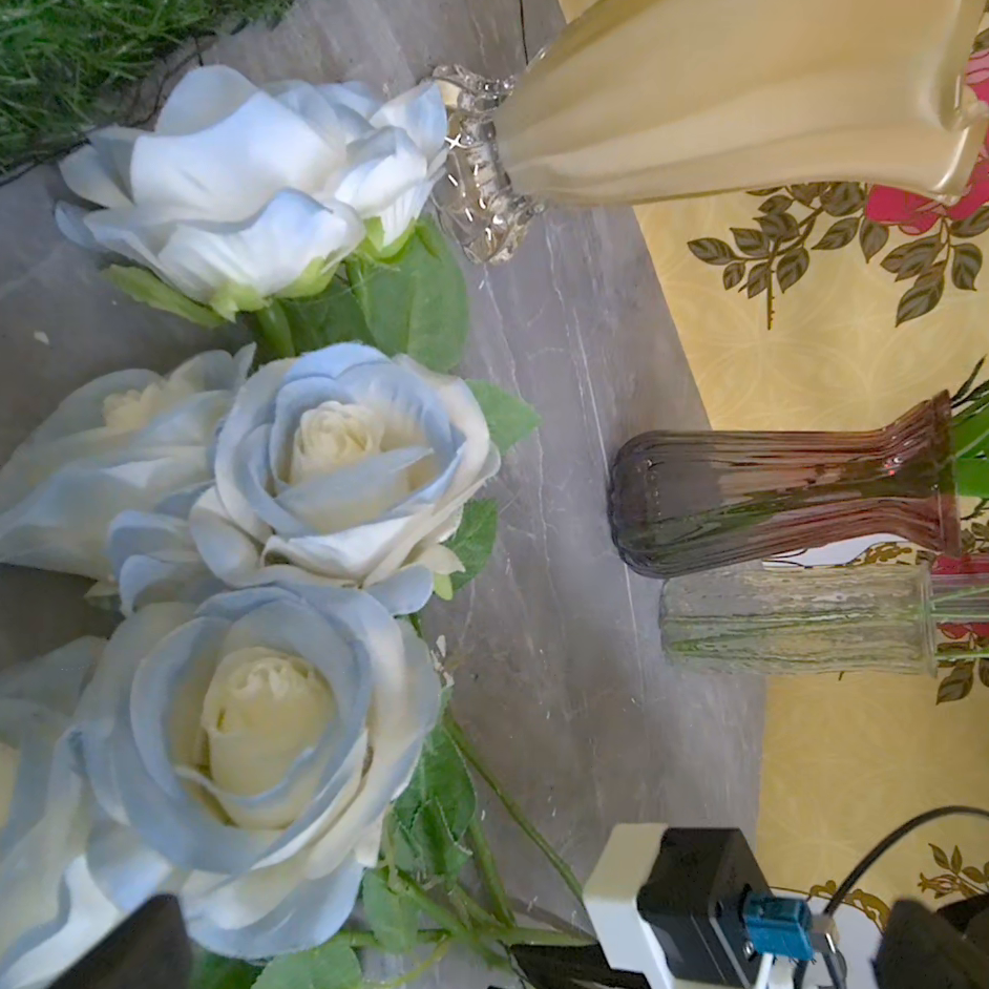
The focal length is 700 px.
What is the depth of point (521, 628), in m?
0.395
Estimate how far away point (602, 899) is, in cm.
21.6
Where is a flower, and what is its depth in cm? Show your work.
Location: (260, 708)
Opposite edges: (89, 685), (384, 814)
Apparent span = sqrt((384 - 89)^2 + (814 - 685)^2) = 322 px
Real span ≈ 6.8 cm
Depth = focal length * real span / apparent span = 700 * 6.8 / 322 = 14.8 cm
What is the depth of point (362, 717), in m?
0.155
